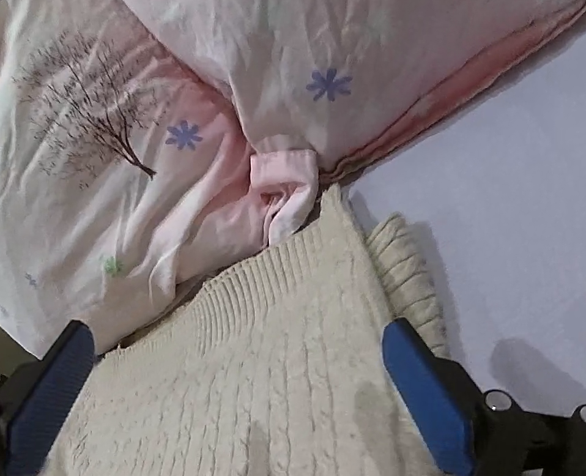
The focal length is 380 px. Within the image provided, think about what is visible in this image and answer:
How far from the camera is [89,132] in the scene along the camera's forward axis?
0.780 feet

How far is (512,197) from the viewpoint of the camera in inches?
6.22

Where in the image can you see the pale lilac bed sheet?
[577,215]

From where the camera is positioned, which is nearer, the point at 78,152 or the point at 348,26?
the point at 348,26

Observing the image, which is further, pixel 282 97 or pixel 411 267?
pixel 282 97

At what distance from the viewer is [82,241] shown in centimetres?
28.2

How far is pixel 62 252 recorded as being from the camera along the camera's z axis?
0.942 feet

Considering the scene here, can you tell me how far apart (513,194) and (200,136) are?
0.679ft

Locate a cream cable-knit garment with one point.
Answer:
(241,442)

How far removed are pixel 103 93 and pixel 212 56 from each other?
96mm

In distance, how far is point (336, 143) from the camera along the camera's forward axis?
22.9 cm

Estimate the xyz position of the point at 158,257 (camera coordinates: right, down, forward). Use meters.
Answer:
(-0.105, 0.016, 0.283)

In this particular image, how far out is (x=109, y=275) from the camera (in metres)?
0.295

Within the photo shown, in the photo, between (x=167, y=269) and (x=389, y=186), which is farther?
(x=167, y=269)

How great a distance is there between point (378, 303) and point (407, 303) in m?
0.014

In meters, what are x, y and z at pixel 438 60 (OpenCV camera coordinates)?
(0.081, -0.094, 0.178)

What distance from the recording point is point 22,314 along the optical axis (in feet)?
1.133

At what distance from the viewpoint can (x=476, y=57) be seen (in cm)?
17.5

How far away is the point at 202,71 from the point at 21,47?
5.88 inches
